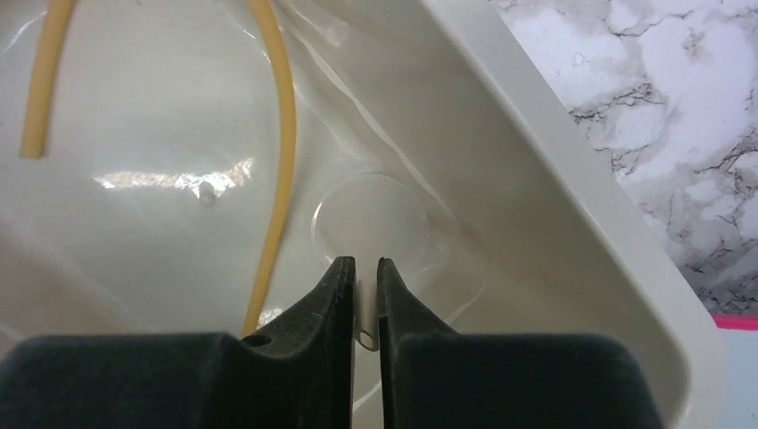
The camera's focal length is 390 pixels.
the beige bin @ (509, 268) separation from fingertips: 7 centimetres
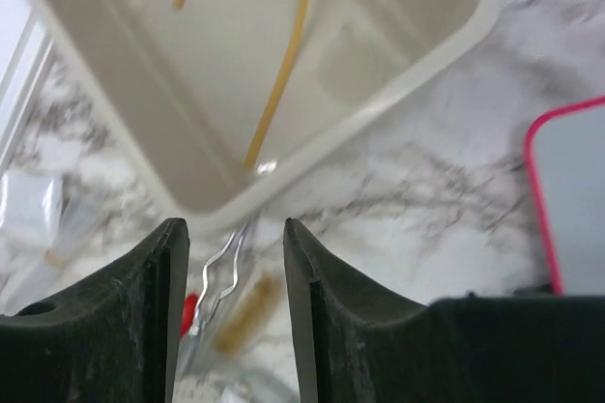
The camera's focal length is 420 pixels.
the beige bin @ (177, 69) separation from fingertips: 28 centimetres
